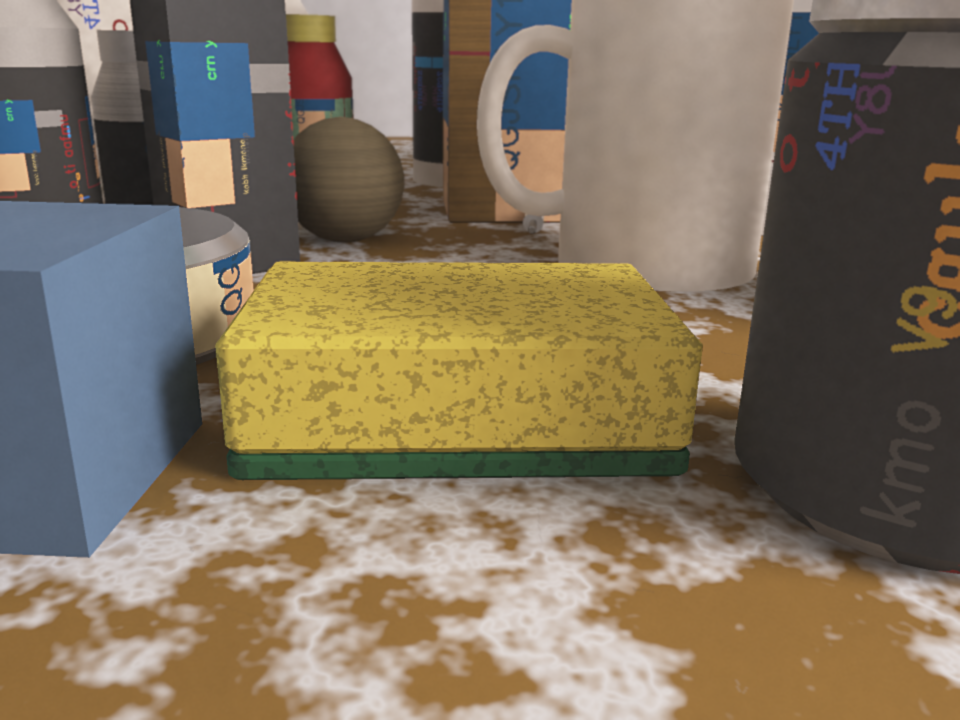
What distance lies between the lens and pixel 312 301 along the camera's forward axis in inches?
7.72

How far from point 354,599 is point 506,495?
0.149 feet

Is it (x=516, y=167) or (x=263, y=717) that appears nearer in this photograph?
(x=263, y=717)

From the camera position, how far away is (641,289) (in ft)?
0.69

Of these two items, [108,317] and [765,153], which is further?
[765,153]

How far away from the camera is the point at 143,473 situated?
17.6 centimetres

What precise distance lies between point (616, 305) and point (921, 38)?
8.4 cm

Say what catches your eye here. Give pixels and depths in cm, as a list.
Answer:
- plug [533, 223]: 41.2 cm
- ball [346, 179]: 36.3 cm

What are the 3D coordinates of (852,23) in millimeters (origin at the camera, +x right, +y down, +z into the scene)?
(63, -57, 142)

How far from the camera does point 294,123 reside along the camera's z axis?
44.3 centimetres

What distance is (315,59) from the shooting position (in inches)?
17.20

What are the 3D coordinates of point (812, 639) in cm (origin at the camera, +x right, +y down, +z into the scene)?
(5.4, 4.6, 13.7)

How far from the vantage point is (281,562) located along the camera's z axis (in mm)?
154

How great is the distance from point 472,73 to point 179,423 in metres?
0.28

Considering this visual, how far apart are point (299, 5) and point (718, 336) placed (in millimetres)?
379

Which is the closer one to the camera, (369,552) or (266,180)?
(369,552)

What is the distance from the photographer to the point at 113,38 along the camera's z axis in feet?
1.19

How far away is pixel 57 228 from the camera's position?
165 millimetres
